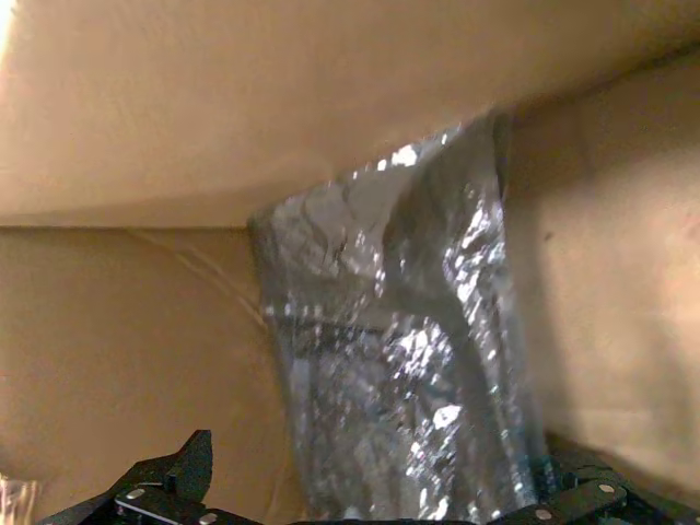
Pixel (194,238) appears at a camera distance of 0.233 metres.
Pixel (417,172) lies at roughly 0.185 metres from the camera.
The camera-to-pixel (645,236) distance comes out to 0.146 metres.
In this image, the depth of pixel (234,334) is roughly 0.241 metres.
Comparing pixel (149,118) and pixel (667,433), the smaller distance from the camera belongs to pixel (149,118).
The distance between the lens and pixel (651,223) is 0.145 metres.
